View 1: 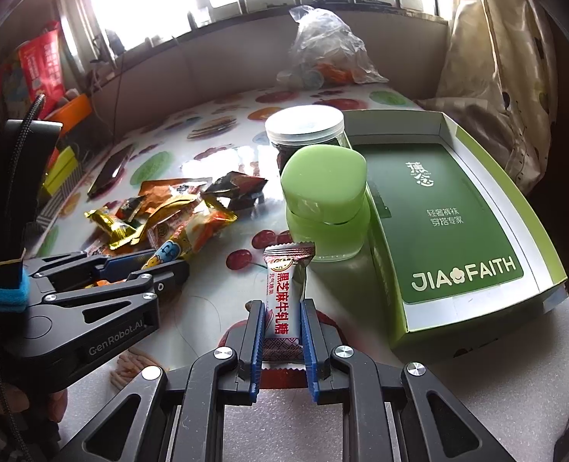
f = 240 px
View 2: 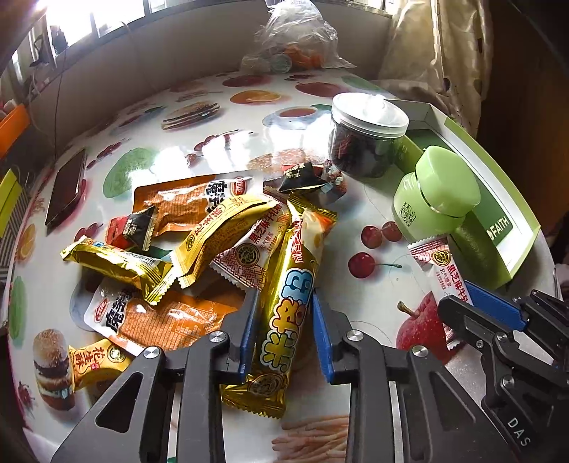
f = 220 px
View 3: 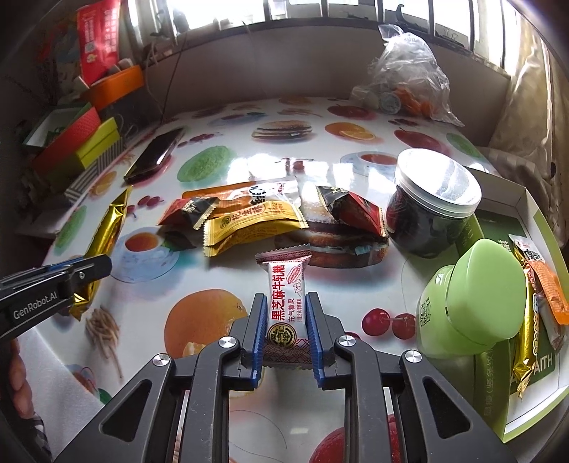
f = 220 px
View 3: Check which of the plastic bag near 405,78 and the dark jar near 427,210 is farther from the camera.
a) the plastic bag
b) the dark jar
a) the plastic bag

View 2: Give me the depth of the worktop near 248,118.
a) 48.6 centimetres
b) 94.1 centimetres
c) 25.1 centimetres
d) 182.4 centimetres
c) 25.1 centimetres

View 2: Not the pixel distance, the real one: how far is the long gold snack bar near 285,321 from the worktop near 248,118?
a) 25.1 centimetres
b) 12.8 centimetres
a) 25.1 centimetres

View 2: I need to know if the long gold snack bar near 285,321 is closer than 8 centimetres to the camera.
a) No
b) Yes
a) No

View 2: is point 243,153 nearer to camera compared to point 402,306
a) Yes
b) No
b) No

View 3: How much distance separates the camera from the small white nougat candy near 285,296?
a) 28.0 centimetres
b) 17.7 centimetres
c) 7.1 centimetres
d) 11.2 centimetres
d) 11.2 centimetres

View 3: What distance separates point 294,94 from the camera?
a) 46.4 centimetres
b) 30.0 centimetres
a) 46.4 centimetres

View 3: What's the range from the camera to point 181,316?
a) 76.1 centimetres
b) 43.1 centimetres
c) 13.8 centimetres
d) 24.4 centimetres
c) 13.8 centimetres

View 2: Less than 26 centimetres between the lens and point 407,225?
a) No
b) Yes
b) Yes

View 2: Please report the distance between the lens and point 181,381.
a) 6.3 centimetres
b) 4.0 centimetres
a) 6.3 centimetres

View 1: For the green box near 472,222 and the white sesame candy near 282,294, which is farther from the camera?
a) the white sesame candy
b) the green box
b) the green box

